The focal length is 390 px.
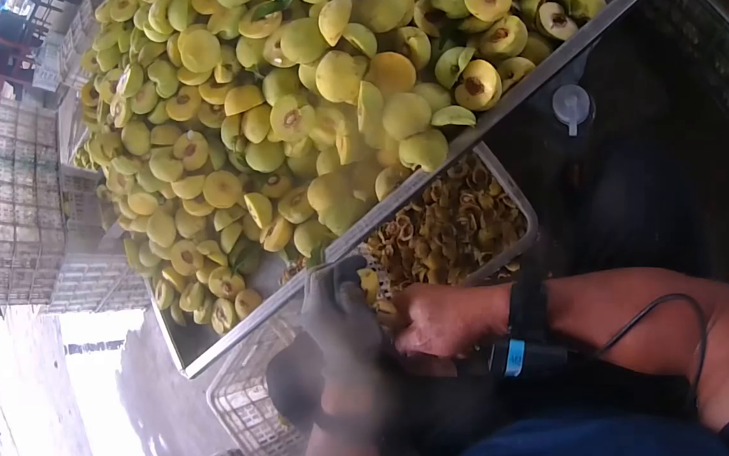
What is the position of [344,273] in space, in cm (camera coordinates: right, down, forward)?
(-2.0, 4.6, 39.4)

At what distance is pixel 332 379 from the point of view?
1.360 feet

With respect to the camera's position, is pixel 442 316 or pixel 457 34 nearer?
pixel 442 316

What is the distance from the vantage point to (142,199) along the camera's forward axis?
592 mm

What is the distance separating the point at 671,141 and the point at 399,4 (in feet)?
2.25

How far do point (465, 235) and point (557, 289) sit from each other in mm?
395

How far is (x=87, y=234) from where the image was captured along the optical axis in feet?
3.06

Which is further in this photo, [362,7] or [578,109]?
[578,109]

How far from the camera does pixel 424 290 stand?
0.38 meters

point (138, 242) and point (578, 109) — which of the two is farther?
point (138, 242)

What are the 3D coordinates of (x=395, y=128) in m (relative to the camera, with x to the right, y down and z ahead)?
(0.035, -0.110, 0.425)

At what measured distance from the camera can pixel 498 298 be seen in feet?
1.09

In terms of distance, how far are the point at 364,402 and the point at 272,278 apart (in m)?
0.27

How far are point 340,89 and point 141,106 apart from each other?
1.134 ft

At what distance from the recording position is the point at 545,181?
74.8cm

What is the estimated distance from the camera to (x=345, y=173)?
0.53 meters

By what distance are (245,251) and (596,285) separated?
0.50 meters

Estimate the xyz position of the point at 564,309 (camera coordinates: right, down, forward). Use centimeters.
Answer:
(17.5, 7.6, 30.9)

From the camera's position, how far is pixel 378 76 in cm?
43.9

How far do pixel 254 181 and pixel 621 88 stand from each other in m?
0.77

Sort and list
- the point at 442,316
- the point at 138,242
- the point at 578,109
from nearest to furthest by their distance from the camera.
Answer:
1. the point at 442,316
2. the point at 578,109
3. the point at 138,242

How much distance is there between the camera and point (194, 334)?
0.68 meters

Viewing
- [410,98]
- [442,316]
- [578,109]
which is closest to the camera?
[442,316]
